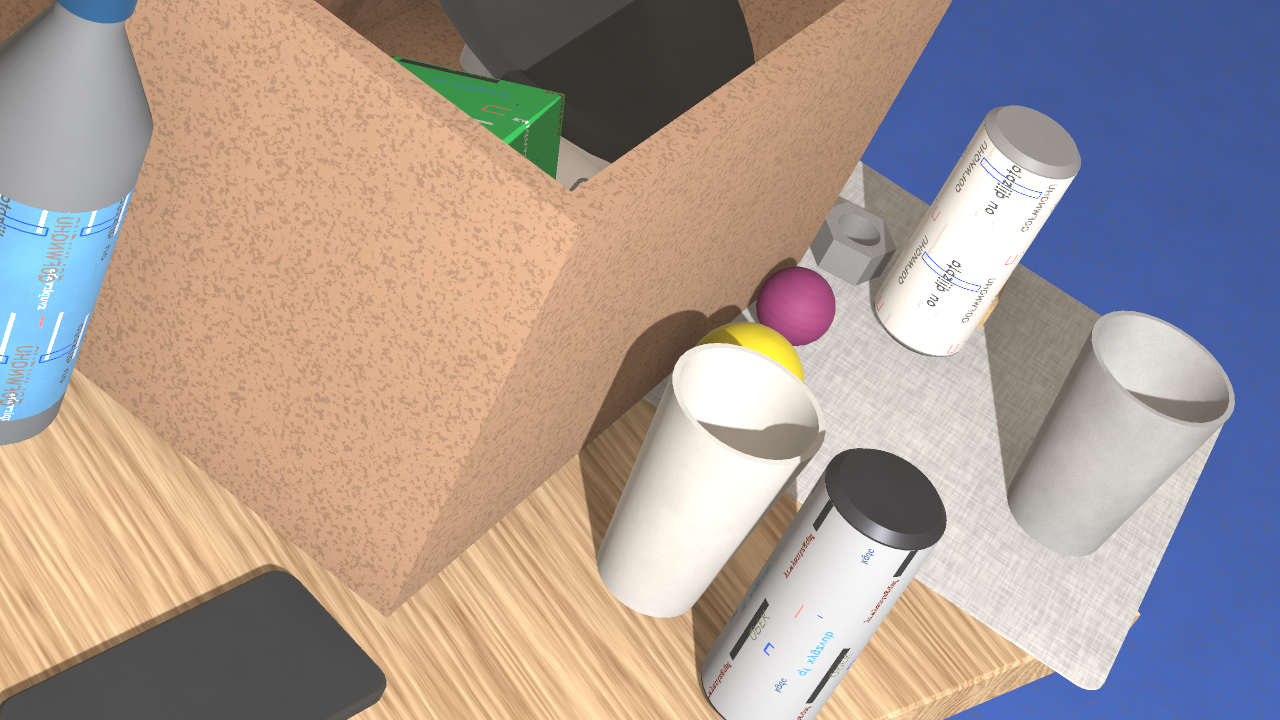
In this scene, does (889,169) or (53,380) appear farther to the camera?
(889,169)

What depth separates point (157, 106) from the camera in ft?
3.088

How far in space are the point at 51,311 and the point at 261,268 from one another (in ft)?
0.268

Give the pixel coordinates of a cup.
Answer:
(705, 479)

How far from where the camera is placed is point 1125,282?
8.691 ft

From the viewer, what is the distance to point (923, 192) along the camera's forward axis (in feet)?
8.598

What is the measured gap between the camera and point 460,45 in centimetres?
130.4

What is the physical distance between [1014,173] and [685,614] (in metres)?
0.286

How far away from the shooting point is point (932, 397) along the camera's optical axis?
4.096 feet

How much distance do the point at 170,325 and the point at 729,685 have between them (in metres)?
0.274

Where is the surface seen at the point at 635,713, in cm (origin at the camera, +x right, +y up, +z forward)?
(-0.2, -14.7, 101.5)

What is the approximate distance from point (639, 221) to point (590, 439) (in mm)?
210

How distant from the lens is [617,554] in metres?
1.049

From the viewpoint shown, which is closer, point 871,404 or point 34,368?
point 34,368

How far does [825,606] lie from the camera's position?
0.974 m

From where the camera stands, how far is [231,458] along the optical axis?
100.4 centimetres

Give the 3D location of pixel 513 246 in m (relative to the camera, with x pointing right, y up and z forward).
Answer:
(-0.046, 0.041, 0.881)

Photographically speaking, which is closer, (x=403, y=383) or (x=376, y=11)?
(x=403, y=383)

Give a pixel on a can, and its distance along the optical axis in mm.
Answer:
(977, 230), 1214 mm
